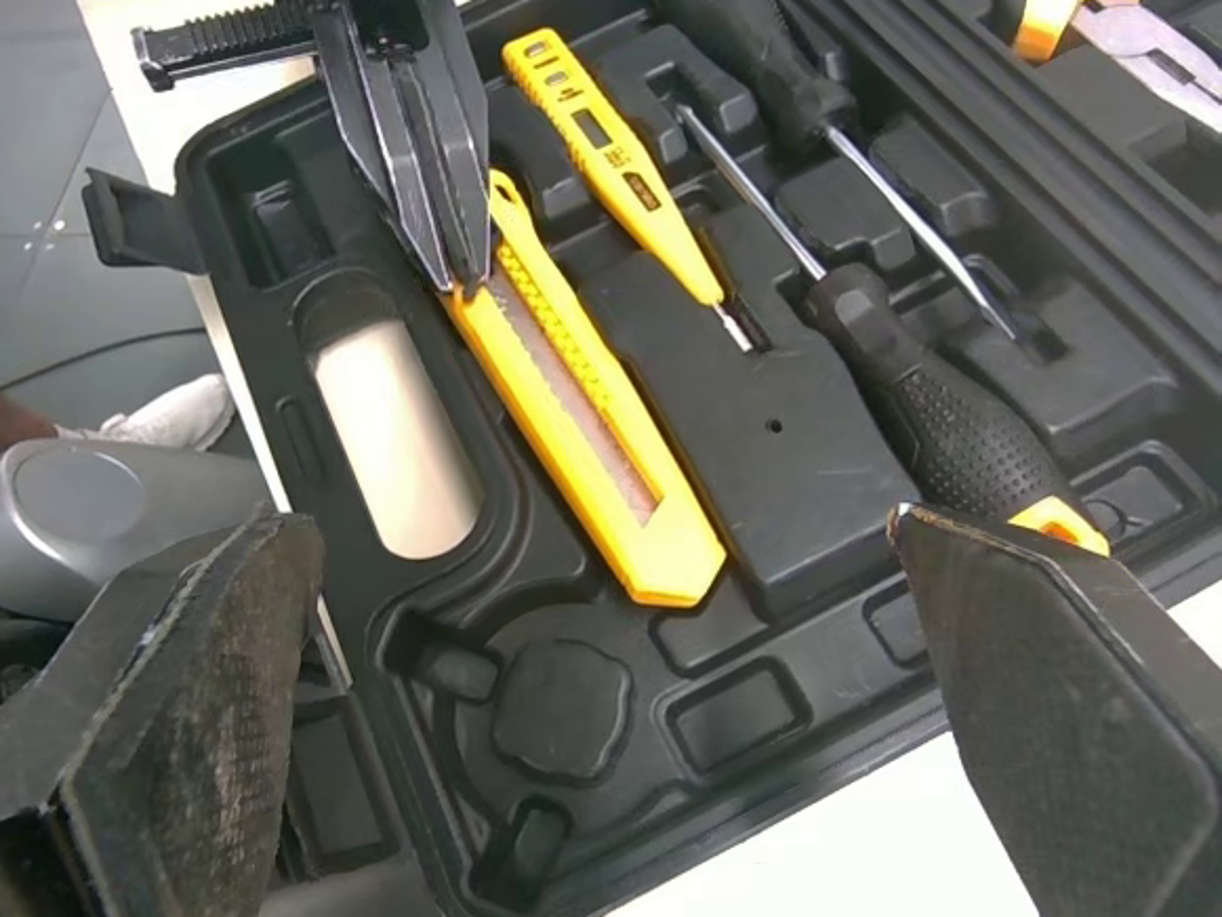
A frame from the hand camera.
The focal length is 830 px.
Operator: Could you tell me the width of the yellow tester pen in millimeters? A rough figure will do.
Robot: 16 millimeters.
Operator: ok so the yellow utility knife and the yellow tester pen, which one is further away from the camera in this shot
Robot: The yellow tester pen.
